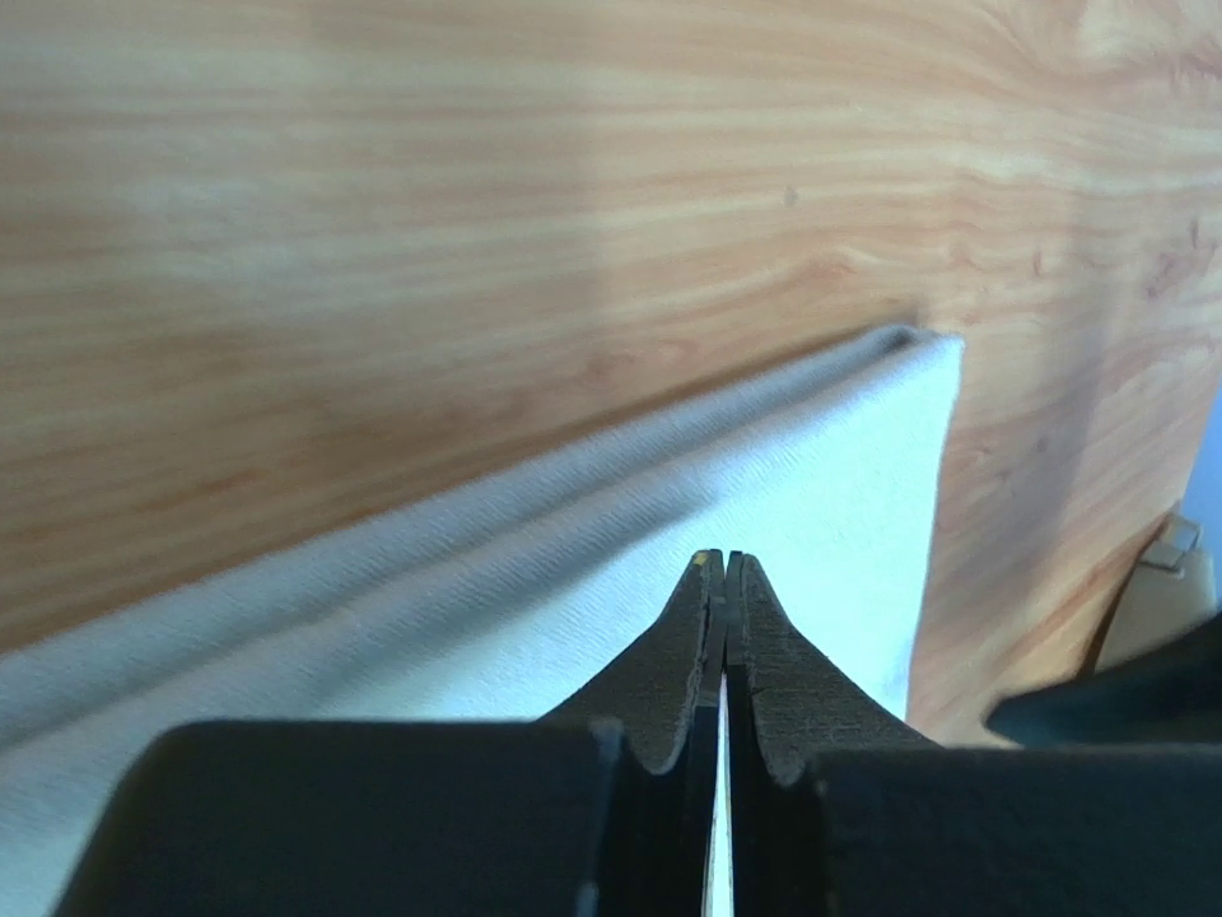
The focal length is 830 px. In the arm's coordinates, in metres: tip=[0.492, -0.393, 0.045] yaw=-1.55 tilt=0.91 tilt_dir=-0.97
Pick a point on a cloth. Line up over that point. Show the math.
Cloth: at (448, 613)
Spot straight below the gripper: (646, 532)
Offset right in the picture ~ -0.042 m
Offset up in the picture ~ 0.000 m
Picture right, in the arm's axes = (cos(yaw), sin(yaw)) = (cos(-1.55), sin(-1.55)) = (0.021, -1.000)
Picture up, in the arm's axes = (-sin(yaw), cos(yaw)) = (1.000, 0.021)
Move = offset right * picture right + offset up * picture up = -0.042 * (0.021, -1.000) + 0.000 * (1.000, 0.021) = (-0.001, 0.042) m
New position = tip + move = (0.492, -0.393) + (-0.001, 0.042) = (0.491, -0.351) m
Distance to move = sqrt((-0.001)**2 + 0.042**2) = 0.042 m
Lined up before moving (within 0.02 m)? 0.042 >= 0.02, so no
